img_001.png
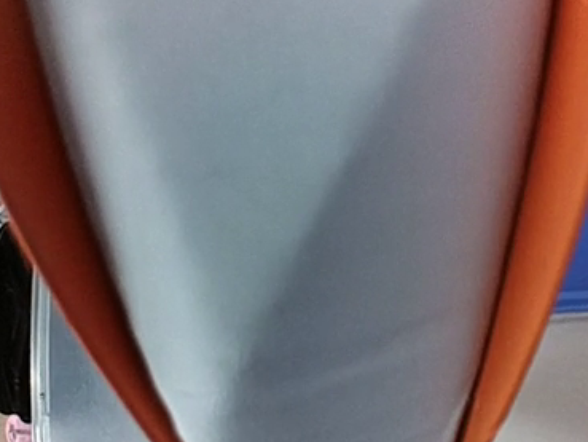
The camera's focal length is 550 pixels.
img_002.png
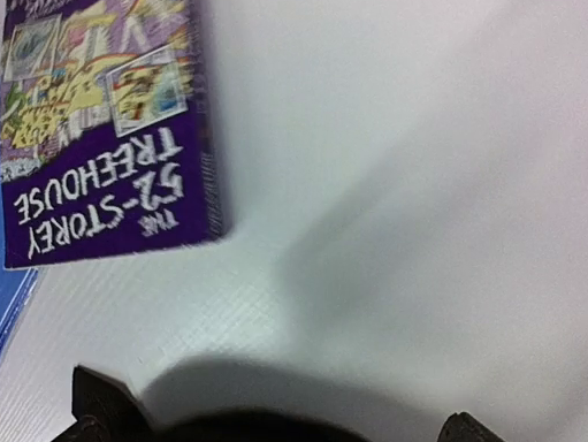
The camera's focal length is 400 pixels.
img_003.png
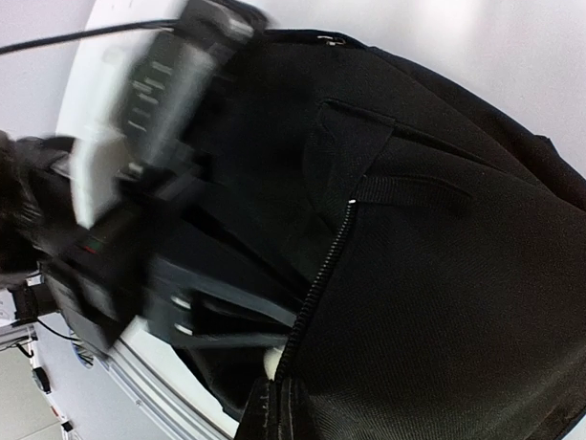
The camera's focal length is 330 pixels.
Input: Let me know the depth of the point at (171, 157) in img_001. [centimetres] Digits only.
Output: 4.7
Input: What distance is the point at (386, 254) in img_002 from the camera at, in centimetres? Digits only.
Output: 19.0
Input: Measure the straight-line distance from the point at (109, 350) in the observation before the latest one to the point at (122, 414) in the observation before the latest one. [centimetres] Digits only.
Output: 4.2
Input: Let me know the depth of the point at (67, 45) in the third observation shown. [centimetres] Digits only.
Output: 48.5
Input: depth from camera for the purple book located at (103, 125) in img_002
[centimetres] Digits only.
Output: 18.8
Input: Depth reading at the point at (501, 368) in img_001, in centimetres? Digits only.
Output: 5.8
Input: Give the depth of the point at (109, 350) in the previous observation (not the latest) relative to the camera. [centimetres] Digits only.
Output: 21.6
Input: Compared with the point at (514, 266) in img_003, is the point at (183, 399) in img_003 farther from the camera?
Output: yes
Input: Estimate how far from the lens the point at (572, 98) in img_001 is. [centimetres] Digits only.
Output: 4.6
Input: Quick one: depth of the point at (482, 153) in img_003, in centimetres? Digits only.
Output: 13.5
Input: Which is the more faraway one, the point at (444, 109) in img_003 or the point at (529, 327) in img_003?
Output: point at (444, 109) in img_003
